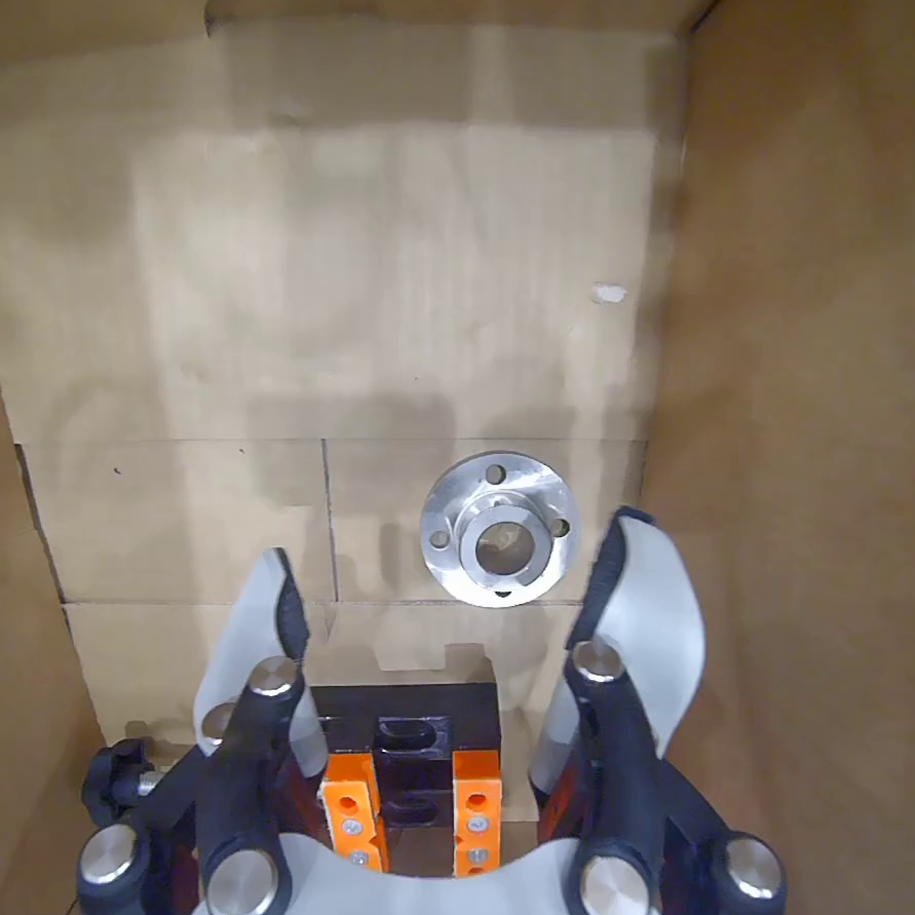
1. I'd like to know the width of the shiny silver flange.
a: 0.03 meters b: 0.06 meters
b
2. Between the black-and-orange vise at (x=408, y=731) and the shiny silver flange at (x=499, y=538), how far is it?
a: 0.08 meters b: 0.17 meters
a
3. Camera-to-black-and-orange vise range?
a: 2.01 meters b: 0.92 meters c: 0.42 meters d: 0.19 meters
d
4. I want to know how far the shiny silver flange is from the camera.
a: 0.39 meters b: 0.18 meters
b
